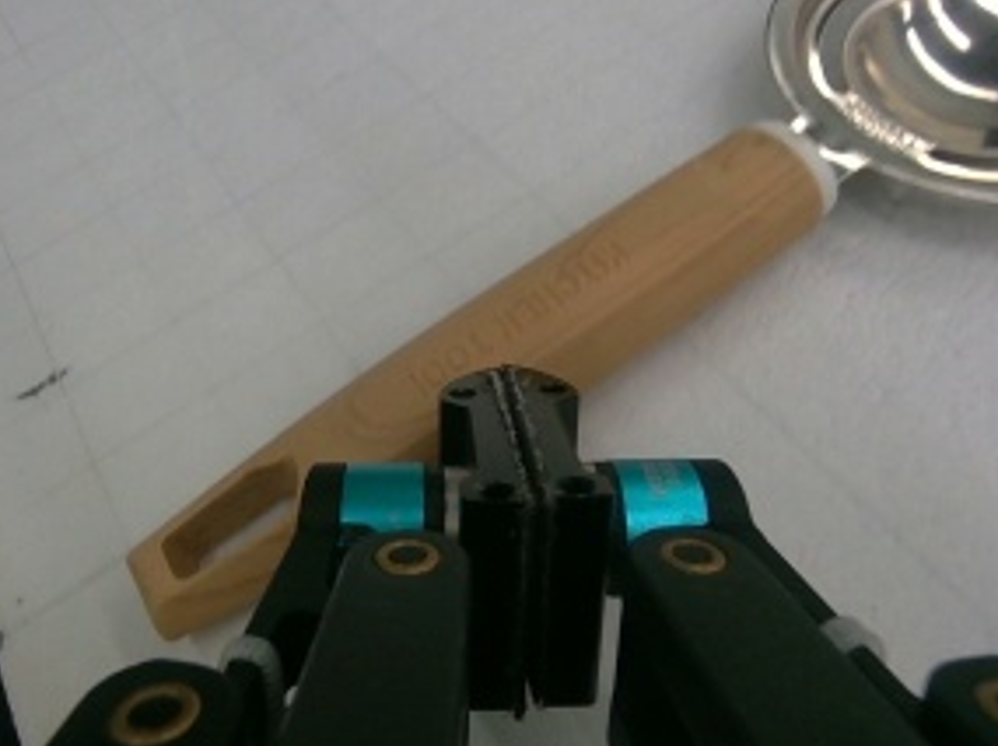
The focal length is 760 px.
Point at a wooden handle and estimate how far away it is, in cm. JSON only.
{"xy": [628, 278], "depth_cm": 12.1}
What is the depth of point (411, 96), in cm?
16.8
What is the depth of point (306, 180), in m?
0.161
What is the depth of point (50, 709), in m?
0.115
